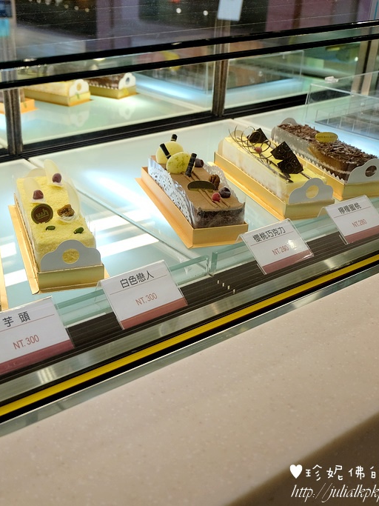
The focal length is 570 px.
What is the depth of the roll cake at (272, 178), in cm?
97.5
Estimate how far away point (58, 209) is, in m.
0.76
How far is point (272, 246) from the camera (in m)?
0.70
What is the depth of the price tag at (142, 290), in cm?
65.4
